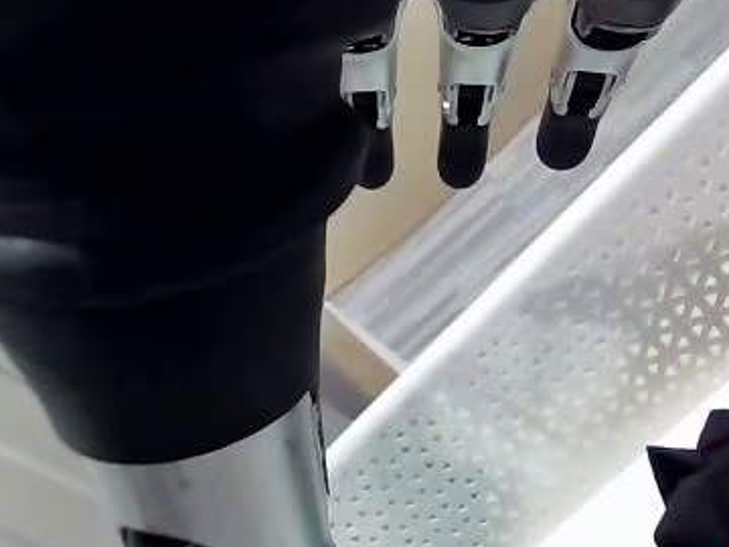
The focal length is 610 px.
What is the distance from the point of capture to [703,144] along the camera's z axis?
0.249 m

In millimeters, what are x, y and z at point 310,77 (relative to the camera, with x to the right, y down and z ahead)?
(-5, -17, 54)

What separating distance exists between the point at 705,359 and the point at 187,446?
271 millimetres

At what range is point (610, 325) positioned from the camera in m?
0.270

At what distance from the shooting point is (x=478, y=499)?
29.0 cm

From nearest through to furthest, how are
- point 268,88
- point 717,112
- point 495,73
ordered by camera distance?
point 268,88
point 495,73
point 717,112

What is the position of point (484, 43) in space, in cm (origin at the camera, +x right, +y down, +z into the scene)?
(2.6, -4.9, 13.3)

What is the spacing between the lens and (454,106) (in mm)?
160

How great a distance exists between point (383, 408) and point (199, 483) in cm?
21.7

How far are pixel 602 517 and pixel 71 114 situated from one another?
301 millimetres

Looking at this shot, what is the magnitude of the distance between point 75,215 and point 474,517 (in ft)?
0.923

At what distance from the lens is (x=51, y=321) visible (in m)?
0.057

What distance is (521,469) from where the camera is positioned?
0.941ft

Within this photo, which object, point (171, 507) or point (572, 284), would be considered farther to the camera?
point (572, 284)

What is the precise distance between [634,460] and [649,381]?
0.041 m

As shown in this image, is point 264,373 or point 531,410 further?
point 531,410

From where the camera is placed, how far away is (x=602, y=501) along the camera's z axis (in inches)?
11.33

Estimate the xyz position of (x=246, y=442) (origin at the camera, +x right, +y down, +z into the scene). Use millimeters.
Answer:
(-13, 19, 68)

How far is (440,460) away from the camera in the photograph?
11.26 inches

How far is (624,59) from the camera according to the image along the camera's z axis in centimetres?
13.2

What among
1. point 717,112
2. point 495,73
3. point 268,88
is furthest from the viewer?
point 717,112

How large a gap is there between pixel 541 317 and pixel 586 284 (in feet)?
0.078

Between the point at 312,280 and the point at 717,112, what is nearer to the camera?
the point at 312,280
